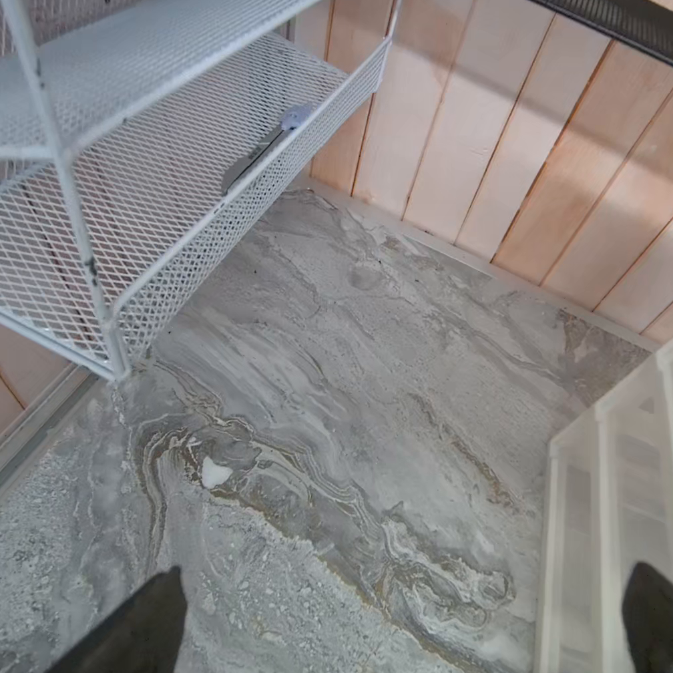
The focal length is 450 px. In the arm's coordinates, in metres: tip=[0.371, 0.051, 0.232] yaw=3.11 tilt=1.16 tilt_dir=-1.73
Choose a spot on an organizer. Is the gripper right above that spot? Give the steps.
Organizer: at (50, 112)
Spot straight below the gripper: (303, 670)
Gap right in the picture: about -0.091 m
Gap up in the picture: about 0.081 m
Picture right, in the arm's axes = (cos(yaw), sin(yaw)) = (cos(3.11), sin(3.11)) = (-1.000, 0.032)
Picture up, in the arm's axes = (-sin(yaw), cos(yaw)) = (-0.032, -1.000)
Move = gap right * picture right + gap up * picture up = -0.091 * (-1.000, 0.032) + 0.081 * (-0.032, -1.000) = (0.088, -0.084) m
Goal = tip + move = (0.371, 0.051) + (0.088, -0.084) = (0.459, -0.033) m
Distance to move = sqrt(0.088^2 + (-0.084)^2) = 0.122 m
Lined up (within 0.02 m)? 0.122 >= 0.02, so no
